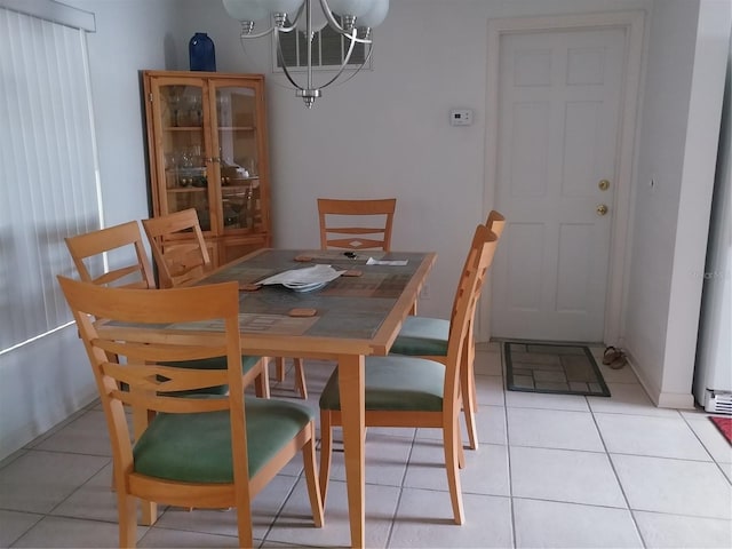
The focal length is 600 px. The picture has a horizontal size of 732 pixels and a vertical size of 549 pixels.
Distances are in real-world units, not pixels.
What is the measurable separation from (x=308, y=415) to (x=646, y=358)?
6.91 feet

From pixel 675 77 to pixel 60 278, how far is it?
2.76 m

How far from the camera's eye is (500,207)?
3781 millimetres

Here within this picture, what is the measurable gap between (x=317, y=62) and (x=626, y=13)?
71.8 inches

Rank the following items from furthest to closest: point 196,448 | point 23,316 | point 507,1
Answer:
point 507,1
point 23,316
point 196,448

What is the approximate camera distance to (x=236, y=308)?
136 centimetres

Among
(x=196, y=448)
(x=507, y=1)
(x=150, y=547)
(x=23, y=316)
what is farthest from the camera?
(x=507, y=1)

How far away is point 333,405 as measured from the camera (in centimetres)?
193

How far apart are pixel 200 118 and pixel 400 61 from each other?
1269 mm

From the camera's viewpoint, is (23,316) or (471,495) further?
(23,316)

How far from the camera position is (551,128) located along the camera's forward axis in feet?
11.9

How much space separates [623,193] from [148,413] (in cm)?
291

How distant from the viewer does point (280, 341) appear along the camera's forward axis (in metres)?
1.65

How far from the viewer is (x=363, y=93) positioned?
3721mm

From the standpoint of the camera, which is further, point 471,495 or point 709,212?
point 709,212

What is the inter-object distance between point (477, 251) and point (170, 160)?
233cm

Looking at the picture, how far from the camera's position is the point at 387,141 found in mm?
3750

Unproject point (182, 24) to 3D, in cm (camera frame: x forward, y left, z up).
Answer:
(384, 118, 161)

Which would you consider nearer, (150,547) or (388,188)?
(150,547)

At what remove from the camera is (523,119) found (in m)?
3.64

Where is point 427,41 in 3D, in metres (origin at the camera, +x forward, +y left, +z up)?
(3.58, -0.37, 1.40)

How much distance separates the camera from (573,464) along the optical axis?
2.37 metres

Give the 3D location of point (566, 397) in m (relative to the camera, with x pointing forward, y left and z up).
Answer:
(3.00, -1.01, -0.62)
